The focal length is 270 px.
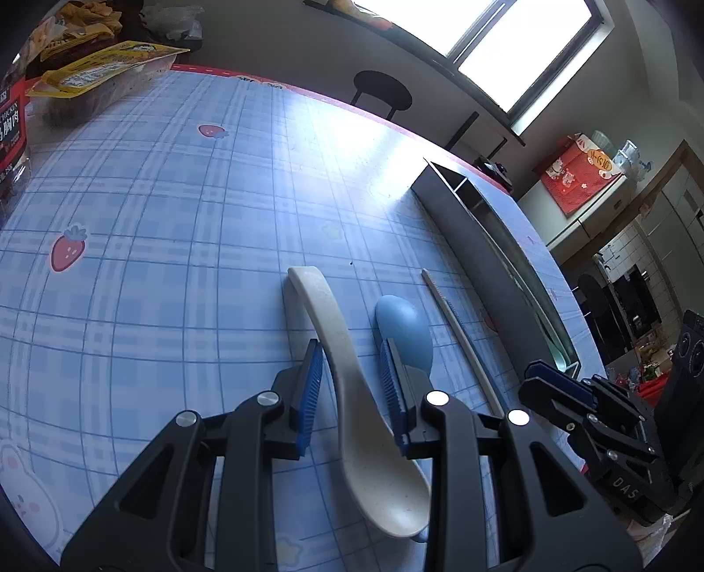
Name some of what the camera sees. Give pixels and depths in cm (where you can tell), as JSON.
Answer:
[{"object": "window", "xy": [519, 49]}, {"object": "worktop", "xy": [176, 220], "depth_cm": 12.9}, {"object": "white spoon", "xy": [352, 387], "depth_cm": 11.0}, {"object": "desk", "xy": [361, 145], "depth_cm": 30.8}, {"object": "blue spoon", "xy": [407, 330], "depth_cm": 14.8}]

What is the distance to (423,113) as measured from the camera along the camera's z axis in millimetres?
1149

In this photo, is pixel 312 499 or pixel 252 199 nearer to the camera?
pixel 312 499

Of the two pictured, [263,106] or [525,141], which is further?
[525,141]

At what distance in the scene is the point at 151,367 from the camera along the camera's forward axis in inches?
3.40

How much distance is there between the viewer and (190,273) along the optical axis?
119 millimetres

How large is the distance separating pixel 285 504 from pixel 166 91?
0.376 metres

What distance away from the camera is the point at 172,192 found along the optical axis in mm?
137

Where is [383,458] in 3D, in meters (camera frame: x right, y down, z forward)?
(0.013, 0.076, 0.098)

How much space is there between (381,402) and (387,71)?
126.5 cm

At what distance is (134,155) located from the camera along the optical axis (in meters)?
0.133

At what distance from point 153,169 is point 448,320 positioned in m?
0.242

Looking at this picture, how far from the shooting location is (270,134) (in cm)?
22.6

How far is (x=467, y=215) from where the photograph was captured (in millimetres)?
237

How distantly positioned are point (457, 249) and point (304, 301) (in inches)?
7.42

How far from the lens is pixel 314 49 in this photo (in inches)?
30.04

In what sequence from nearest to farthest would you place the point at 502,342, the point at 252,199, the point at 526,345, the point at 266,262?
the point at 266,262, the point at 252,199, the point at 526,345, the point at 502,342

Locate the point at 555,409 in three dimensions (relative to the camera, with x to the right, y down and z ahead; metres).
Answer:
(0.108, 0.067, 0.101)
